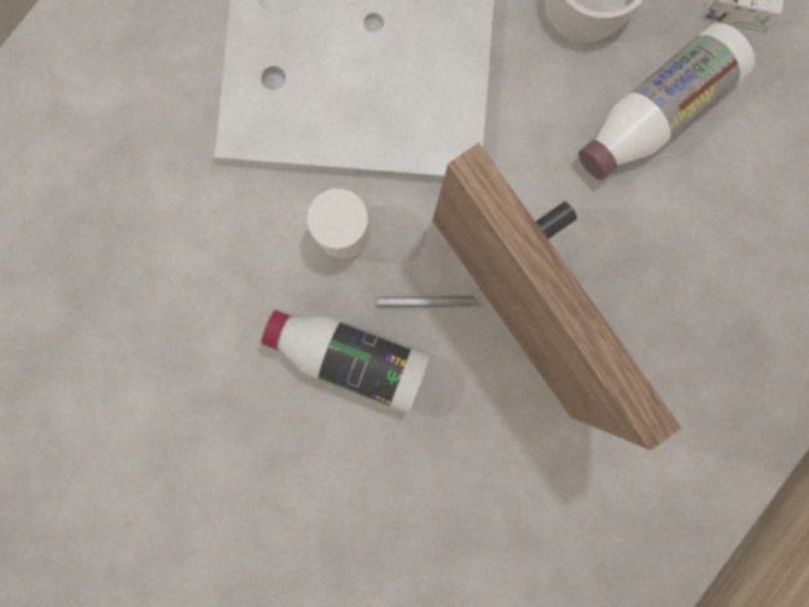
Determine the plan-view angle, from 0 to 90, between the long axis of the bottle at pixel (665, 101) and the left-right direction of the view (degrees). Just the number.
40

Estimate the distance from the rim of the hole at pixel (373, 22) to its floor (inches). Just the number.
0.4

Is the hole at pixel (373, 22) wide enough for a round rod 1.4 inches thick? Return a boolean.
False

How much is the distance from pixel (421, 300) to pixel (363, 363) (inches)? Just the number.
3.1

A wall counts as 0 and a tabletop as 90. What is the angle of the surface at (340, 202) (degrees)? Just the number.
90

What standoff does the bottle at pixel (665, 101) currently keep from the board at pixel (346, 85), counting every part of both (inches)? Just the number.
3.0

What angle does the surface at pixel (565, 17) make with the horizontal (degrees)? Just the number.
88

